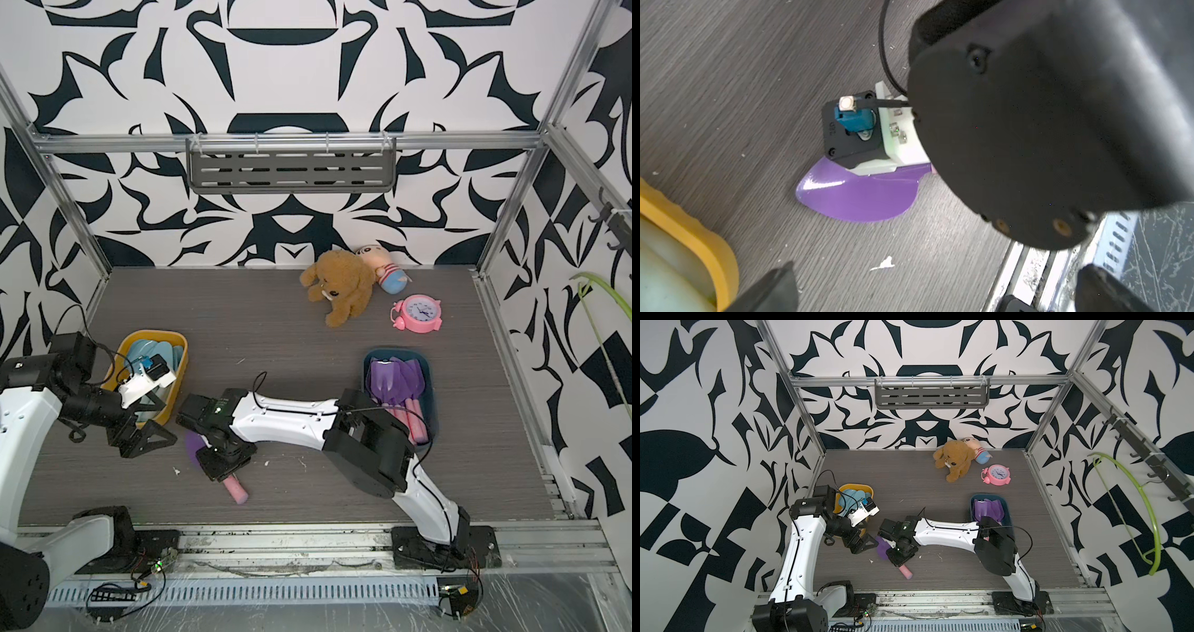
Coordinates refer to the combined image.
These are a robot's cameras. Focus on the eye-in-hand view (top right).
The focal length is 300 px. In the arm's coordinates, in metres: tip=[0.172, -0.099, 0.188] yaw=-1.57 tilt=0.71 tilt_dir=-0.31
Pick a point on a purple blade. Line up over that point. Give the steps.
Purple blade: at (860, 196)
Going straight down, the gripper lands at: (878, 221)
Gap right in the picture ≈ -0.016 m
Gap up in the picture ≈ 0.019 m
Picture right, in the arm's axes = (cos(yaw), sin(yaw)) = (cos(-1.57), sin(-1.57)) = (0.001, -1.000)
Picture up, in the arm's axes = (-sin(yaw), cos(yaw)) = (1.000, 0.001)
Move = gap right × picture right + gap up × picture up = -0.016 × (0.001, -1.000) + 0.019 × (1.000, 0.001) = (0.019, 0.016) m
Goal = tip + move = (0.172, -0.099) + (0.019, 0.016) = (0.191, -0.083) m
Length of the move = √(0.019² + 0.016²) = 0.025 m
Lined up already (within 0.02 m)? 0.025 ≥ 0.02, so no
